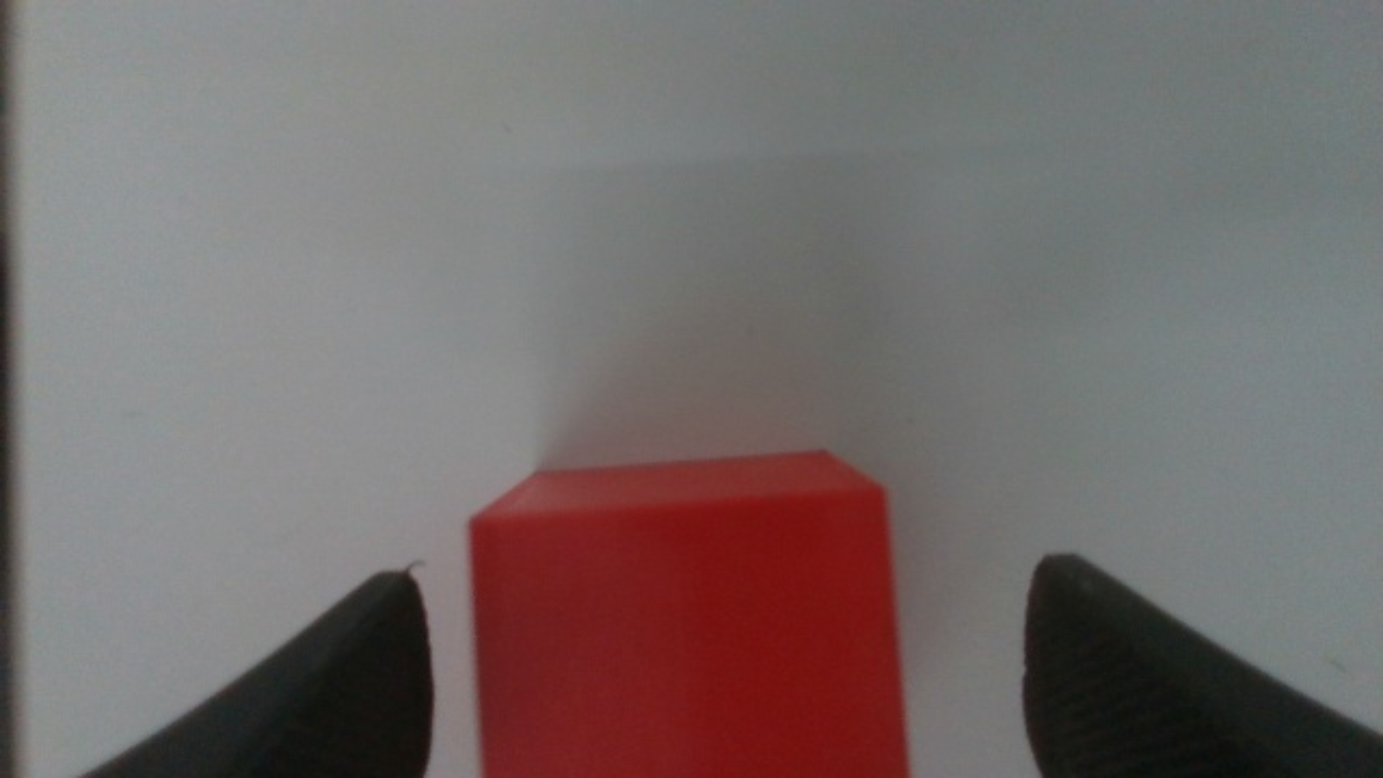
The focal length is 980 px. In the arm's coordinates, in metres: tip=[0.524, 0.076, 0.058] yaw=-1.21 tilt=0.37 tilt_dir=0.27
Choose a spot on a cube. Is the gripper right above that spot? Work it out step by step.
Cube: at (681, 627)
Going straight down, the gripper lands at: (731, 623)
Offset right in the image: about -0.005 m
Offset up in the image: about 0.000 m
Image right, in the arm's axes = (cos(yaw), sin(yaw)) = (cos(-1.21), sin(-1.21)) = (0.353, -0.936)
Image up, in the arm's axes = (-sin(yaw), cos(yaw)) = (0.936, 0.353)
Move = offset right * image right + offset up * image up = -0.005 * (0.353, -0.936) + 0.000 * (0.936, 0.353) = (-0.002, 0.005) m
Goal = tip + move = (0.524, 0.076) + (-0.002, 0.005) = (0.522, 0.081) m
Distance to move = sqrt((-0.002)^2 + 0.005^2) = 0.005 m
Lined up (within 0.02 m)? 0.005 < 0.02, so yes
